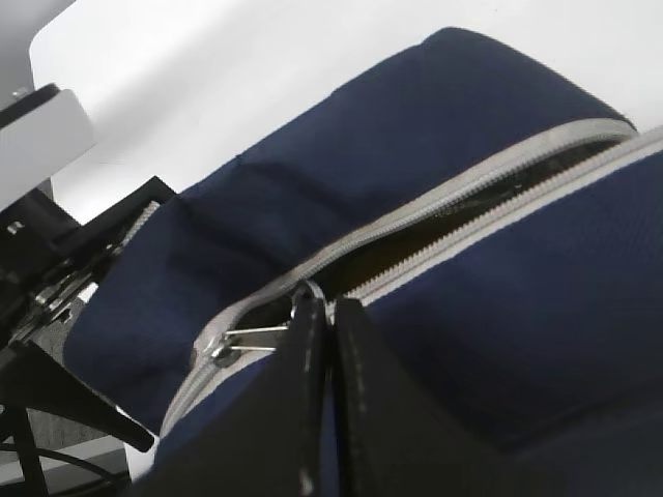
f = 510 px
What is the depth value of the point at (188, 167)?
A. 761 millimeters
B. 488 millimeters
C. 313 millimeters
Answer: B.
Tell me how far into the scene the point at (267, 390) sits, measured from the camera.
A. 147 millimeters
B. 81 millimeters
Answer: B.
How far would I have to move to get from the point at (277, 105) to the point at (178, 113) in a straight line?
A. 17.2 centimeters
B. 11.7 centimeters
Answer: B.
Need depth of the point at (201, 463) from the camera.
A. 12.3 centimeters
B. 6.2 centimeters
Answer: B.
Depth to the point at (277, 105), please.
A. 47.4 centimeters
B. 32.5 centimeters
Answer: A.
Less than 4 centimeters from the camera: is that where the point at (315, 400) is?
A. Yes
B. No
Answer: B.
